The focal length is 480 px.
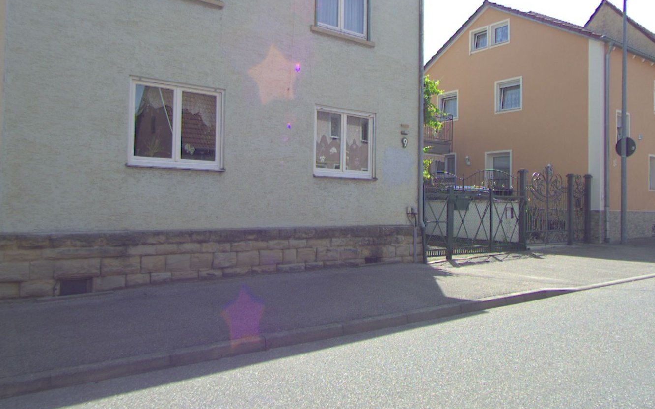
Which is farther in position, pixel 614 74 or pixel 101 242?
pixel 614 74

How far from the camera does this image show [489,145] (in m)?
18.8

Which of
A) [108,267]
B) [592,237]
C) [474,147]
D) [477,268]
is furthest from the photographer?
[474,147]

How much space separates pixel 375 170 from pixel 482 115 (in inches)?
411

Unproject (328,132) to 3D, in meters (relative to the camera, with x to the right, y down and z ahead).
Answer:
(0.00, -1.40, 9.84)

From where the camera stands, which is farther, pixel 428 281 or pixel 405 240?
pixel 405 240

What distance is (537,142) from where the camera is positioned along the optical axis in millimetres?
17418

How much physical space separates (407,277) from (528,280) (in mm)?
2019

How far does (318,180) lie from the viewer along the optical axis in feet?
30.4

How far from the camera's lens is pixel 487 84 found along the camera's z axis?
18862 mm

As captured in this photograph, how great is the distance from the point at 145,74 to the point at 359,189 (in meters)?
4.74

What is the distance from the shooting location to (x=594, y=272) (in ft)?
32.4

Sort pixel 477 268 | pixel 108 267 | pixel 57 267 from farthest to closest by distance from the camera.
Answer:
1. pixel 477 268
2. pixel 108 267
3. pixel 57 267

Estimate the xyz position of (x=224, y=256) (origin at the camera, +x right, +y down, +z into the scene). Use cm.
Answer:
(-172, 82, 795)

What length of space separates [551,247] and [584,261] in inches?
93.0

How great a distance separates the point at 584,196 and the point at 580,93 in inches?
127

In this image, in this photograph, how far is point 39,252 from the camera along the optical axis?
6.19 meters

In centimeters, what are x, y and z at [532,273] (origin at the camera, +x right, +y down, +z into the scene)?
(392, 126, 982)

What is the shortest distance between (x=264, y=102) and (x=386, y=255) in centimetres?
407

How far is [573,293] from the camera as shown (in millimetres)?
7982

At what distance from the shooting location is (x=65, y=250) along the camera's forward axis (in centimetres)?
638

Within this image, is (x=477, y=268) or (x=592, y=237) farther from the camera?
(x=592, y=237)

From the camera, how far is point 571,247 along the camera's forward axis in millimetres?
13886
